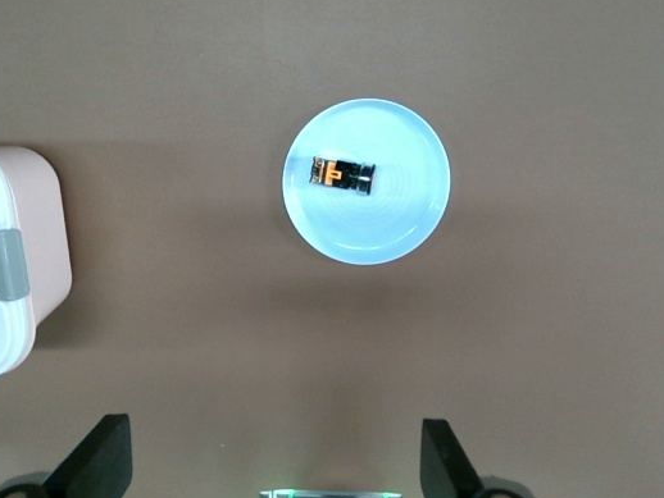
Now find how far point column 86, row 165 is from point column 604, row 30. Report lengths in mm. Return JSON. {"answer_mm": 581}
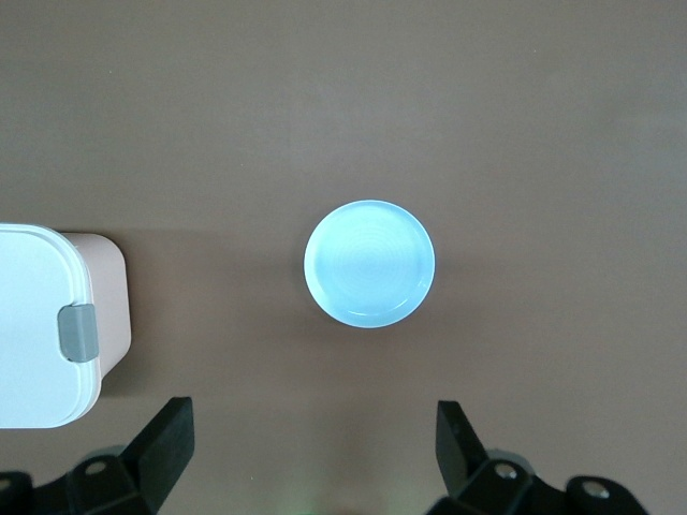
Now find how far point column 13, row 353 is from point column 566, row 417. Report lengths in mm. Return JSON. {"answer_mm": 754}
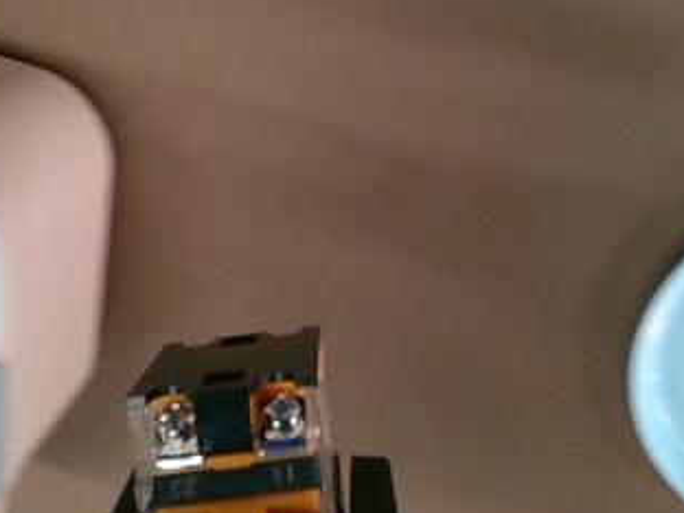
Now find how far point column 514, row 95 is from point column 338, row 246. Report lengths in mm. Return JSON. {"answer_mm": 110}
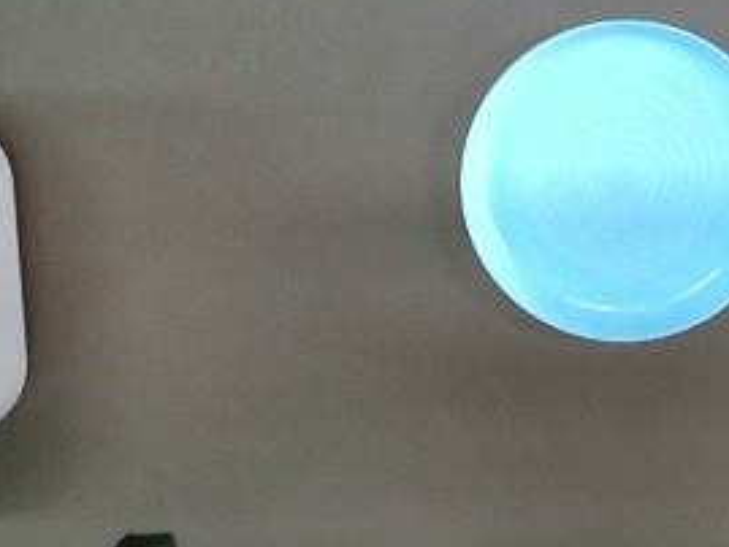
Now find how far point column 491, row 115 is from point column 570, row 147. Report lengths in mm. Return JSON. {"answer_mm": 49}
